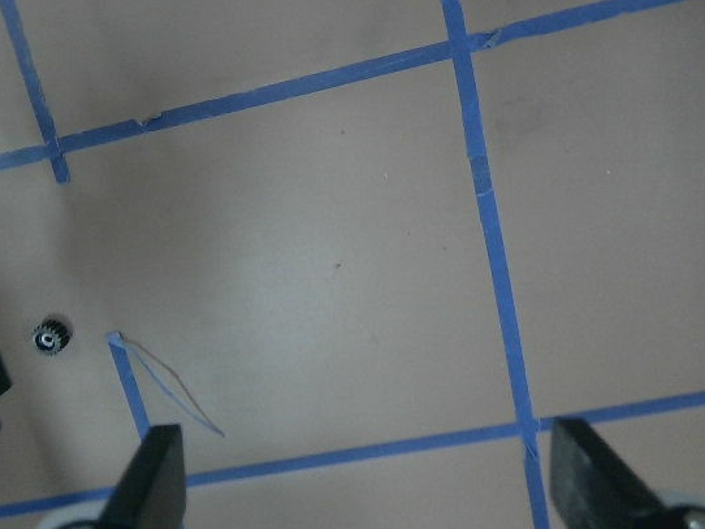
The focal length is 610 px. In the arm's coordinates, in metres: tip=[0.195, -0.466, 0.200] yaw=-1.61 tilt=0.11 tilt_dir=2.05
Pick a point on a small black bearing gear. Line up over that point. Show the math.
Small black bearing gear: at (51, 334)
Going straight down, the gripper lands at: (371, 255)
Error right in the picture: about -0.206 m
Error up in the picture: about -0.051 m
Picture right, in the arm's axes = (cos(yaw), sin(yaw)) = (cos(-1.61), sin(-1.61)) = (-0.039, -0.999)
Picture up, in the arm's axes = (-sin(yaw), cos(yaw)) = (0.999, -0.039)
Move = error right * picture right + error up * picture up = -0.206 * (-0.039, -0.999) + (-0.051) * (0.999, -0.039) = (-0.043, 0.208) m
Target = tip + move = (0.195, -0.466) + (-0.043, 0.208) = (0.152, -0.258) m
Distance to move = sqrt((-0.043)^2 + 0.208^2) = 0.212 m
Lined up to begin with (within 0.02 m)? 0.212 >= 0.02, so no
